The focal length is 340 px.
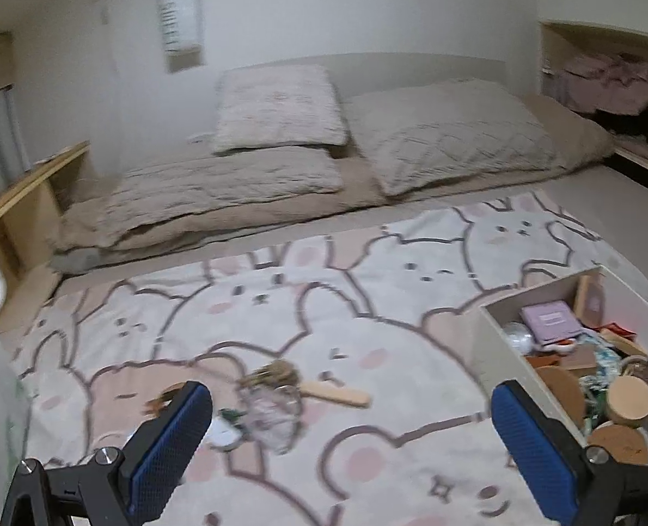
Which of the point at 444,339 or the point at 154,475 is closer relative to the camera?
the point at 154,475

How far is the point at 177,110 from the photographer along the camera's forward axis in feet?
3.362

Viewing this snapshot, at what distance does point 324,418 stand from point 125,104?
119.7 cm

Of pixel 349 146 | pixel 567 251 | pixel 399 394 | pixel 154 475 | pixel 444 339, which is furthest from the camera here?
pixel 349 146

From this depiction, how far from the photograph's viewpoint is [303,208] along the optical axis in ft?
2.763

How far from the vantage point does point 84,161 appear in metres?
1.002

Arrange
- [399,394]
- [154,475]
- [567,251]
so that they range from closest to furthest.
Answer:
[154,475] < [399,394] < [567,251]

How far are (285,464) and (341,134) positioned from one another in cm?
86.4

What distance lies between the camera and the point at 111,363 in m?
0.503

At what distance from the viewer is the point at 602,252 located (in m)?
0.577

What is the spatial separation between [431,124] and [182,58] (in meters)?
0.860

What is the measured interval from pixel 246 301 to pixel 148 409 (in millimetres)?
273

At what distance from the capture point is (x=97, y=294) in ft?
2.189

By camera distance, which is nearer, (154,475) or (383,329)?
(154,475)

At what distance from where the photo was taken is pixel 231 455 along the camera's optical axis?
370 millimetres

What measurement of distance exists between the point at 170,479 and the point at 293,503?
0.315 m

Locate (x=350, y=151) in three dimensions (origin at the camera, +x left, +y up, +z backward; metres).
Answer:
(-0.079, 0.352, -1.012)

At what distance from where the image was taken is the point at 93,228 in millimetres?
751

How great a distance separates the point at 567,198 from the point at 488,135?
0.311 metres

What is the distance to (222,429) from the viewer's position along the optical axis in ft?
1.288

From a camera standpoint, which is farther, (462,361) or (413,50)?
(413,50)

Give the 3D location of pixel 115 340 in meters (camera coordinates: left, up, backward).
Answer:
(0.412, -0.142, -0.553)

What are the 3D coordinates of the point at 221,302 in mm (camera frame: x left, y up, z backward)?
(201, -74, -630)
